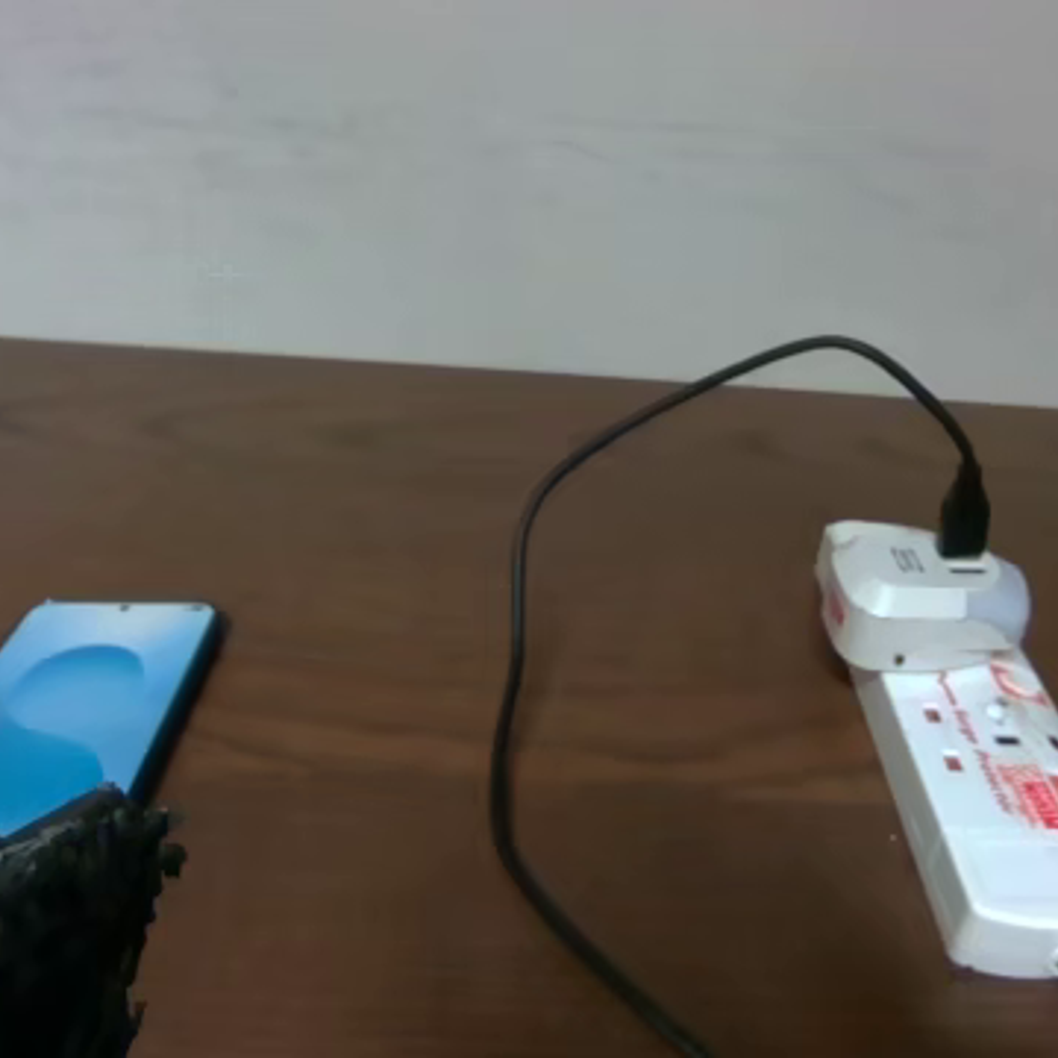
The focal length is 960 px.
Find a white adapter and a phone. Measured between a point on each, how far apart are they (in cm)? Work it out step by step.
White adapter: pixel (1003, 803), depth ≈ 29.2 cm
Phone: pixel (63, 724), depth ≈ 31.7 cm
Difference across the image ≈ 30.4 cm
Depth difference = 31.7 - 29.2 = 2.5 cm
Straight-line distance = √(difference across the image² + depth difference²) = √(30.4² + 2.5²) = 30.5 cm
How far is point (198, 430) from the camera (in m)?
0.515
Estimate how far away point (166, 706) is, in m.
0.327
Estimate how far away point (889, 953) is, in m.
0.275
